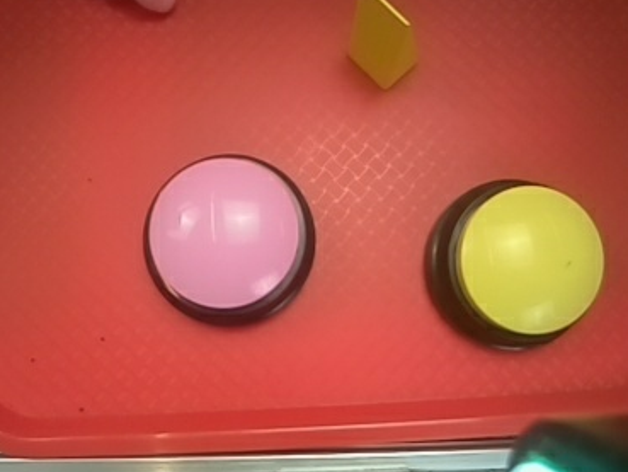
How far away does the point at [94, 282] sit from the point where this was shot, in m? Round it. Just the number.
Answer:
0.31
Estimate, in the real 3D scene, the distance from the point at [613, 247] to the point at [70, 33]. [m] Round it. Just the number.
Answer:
0.34
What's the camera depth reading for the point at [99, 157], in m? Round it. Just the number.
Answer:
0.33
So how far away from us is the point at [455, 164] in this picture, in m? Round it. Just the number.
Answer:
0.33
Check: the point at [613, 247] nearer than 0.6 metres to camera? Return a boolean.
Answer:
true
